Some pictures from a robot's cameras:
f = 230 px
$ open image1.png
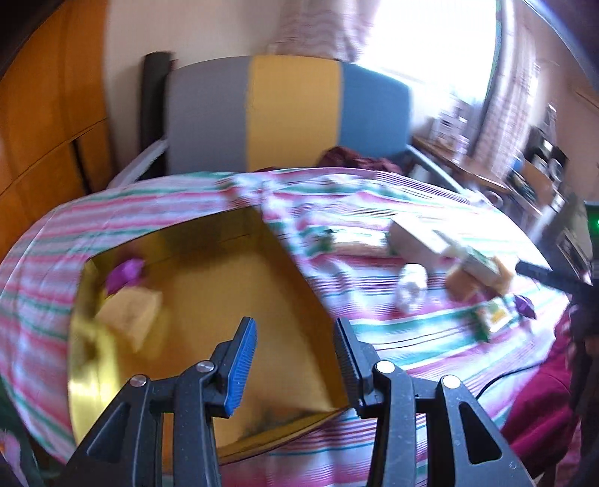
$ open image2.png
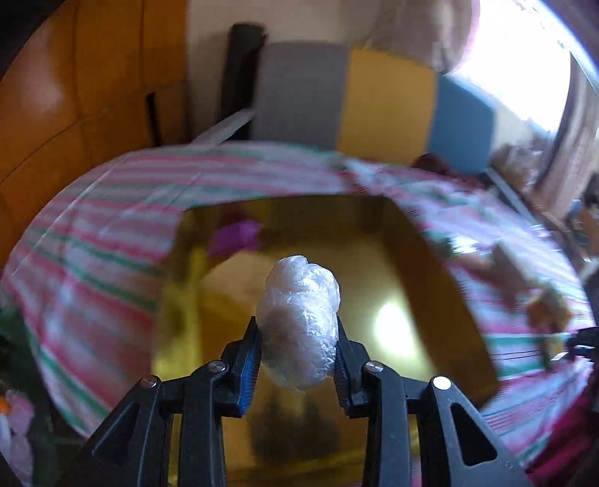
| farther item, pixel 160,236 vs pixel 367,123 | Pixel 367,123 |
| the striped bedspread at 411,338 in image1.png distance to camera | 9.7 inches |
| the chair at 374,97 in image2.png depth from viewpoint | 28.2 inches |
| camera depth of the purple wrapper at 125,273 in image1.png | 9.3 inches |
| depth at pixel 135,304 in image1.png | 8.5 inches |
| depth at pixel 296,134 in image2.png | 34.4 inches |
